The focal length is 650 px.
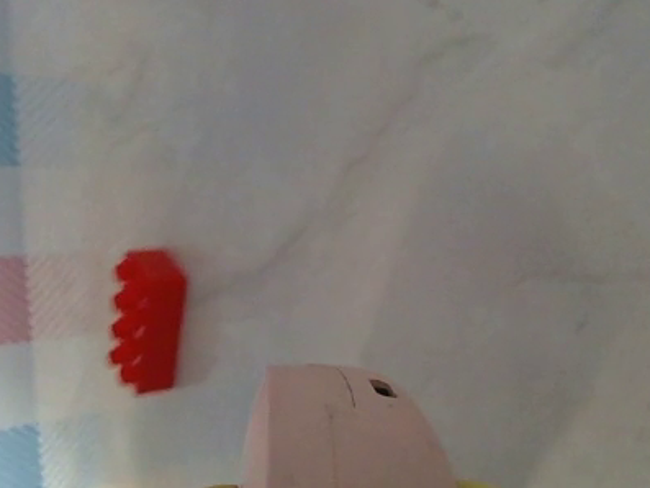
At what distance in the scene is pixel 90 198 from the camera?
410 millimetres

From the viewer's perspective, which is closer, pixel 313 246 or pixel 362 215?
pixel 362 215

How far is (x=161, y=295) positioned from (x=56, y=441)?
331 mm

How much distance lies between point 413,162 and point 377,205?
0.73 inches

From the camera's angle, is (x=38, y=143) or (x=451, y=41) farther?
(x=38, y=143)

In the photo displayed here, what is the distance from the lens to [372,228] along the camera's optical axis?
0.611 feet

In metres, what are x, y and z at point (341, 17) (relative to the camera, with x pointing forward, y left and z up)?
(0.193, -0.005, 0.066)

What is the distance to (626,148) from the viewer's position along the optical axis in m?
0.12

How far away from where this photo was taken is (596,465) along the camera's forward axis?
0.13 metres

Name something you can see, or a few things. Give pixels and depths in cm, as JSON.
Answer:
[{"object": "small red toothed brick", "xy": [146, 318], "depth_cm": 29.3}]

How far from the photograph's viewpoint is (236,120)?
0.25 meters

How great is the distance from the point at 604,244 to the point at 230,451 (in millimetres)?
194

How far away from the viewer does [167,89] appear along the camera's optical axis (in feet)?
0.98

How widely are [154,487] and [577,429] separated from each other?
0.922ft

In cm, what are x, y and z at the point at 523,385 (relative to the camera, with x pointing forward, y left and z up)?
(14.5, -4.5, -3.2)

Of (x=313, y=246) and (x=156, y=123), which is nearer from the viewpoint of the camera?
(x=313, y=246)

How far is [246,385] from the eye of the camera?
0.25 m

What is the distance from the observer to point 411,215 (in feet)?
0.56
